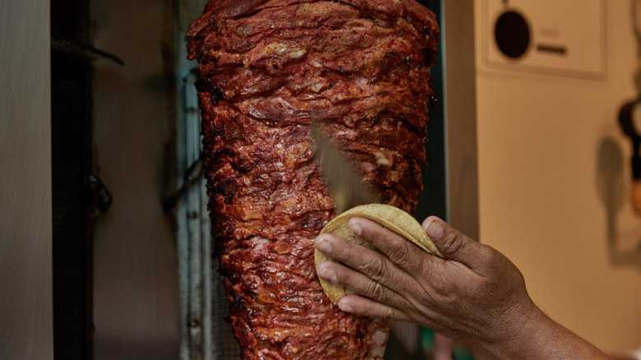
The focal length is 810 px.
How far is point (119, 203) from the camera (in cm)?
93.0
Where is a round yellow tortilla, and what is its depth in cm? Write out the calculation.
Pixel: (385, 220)
Edge pixels: (314, 260), (414, 219)
Size in pixels = √((414 − 314)² + (260 − 219)²) = 108 px
Real size ≈ 9.8 cm
Depth = focal length × real size / size in pixels = 810 × 9.8 / 108 = 73.5 cm
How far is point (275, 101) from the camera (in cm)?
75.0
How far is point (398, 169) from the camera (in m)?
0.78
